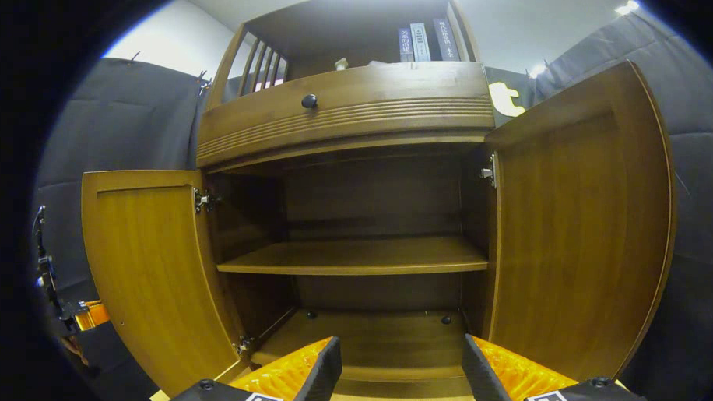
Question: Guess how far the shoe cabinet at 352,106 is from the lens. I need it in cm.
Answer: The shoe cabinet at 352,106 sits 16.0 cm from the camera.

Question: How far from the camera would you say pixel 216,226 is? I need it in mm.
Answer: From where the picture was taken, pixel 216,226 is about 214 mm away.

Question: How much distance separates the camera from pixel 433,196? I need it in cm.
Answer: Pixel 433,196 lies at roughly 29.7 cm from the camera.

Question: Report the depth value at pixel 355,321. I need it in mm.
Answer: In this image, the depth of pixel 355,321 is roughly 288 mm.

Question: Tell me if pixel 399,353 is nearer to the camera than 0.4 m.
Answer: Yes.

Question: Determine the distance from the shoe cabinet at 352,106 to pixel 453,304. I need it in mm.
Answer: A string stretched from the shoe cabinet at 352,106 to pixel 453,304 would measure 289 mm.

